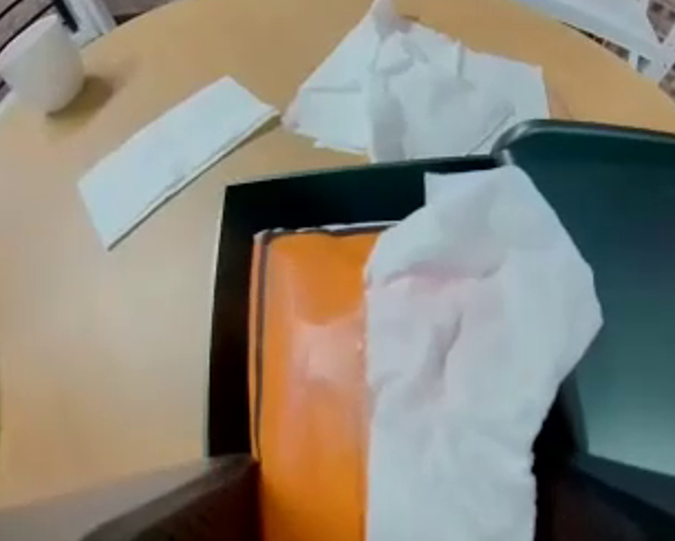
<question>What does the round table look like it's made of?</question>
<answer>It looks like light-coloured wood or a wood-effect laminate.</answer>
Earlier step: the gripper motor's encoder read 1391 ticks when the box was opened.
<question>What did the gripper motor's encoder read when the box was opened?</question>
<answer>1391 ticks</answer>
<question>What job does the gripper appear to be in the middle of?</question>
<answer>Putting tissues in or taking them out</answer>
<question>what depth is the point at (301, 495) at</question>
<answer>7.6 cm.</answer>
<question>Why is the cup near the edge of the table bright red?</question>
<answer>The cup isn't red; it's white.</answer>
<question>Where along the depth axis is the point at (349, 493), counting from the camera?</question>
<answer>It's 7.3 cm away.</answer>
<question>Judge whether the orange tissue pack near (314, 460) lies more than 5 cm away from the camera. Yes or no?</question>
<answer>yes</answer>
